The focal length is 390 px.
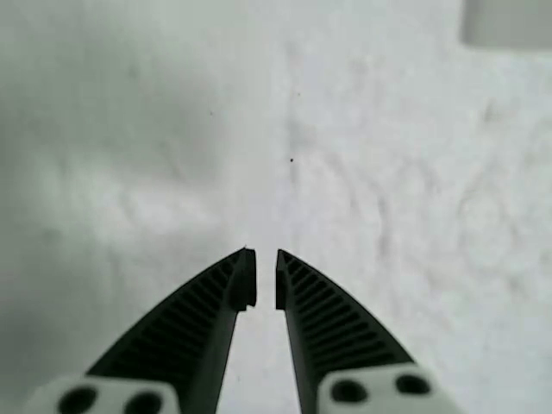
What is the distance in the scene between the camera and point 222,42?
0.12 metres

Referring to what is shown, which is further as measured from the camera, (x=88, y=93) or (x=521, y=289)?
(x=521, y=289)

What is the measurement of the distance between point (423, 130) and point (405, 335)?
0.10 m

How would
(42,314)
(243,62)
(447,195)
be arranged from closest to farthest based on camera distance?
(243,62) < (447,195) < (42,314)

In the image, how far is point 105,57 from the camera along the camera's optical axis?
0.401 feet

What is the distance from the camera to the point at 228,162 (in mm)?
141

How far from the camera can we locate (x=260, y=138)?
13.6 cm

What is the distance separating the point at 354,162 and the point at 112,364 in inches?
3.92

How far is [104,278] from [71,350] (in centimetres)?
5.2

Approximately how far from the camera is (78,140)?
0.14m

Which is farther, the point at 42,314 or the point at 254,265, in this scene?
the point at 42,314

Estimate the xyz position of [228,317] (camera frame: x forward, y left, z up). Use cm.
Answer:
(10.8, 1.3, -3.1)

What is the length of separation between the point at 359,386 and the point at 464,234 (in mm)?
105

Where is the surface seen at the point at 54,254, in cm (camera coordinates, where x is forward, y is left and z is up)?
(16.0, 9.1, -1.9)

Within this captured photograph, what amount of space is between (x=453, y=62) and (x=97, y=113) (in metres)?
0.12

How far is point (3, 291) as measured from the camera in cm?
17.1

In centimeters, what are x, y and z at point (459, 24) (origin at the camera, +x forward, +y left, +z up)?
(11.9, -5.6, 5.6)

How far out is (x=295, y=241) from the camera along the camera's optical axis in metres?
0.16

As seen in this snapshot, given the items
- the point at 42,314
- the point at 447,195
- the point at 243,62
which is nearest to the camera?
the point at 243,62

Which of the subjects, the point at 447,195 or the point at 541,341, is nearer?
the point at 447,195

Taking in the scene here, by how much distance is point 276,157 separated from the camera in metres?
0.14

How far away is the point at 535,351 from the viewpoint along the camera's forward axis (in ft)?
0.64

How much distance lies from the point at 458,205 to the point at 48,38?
0.501ft
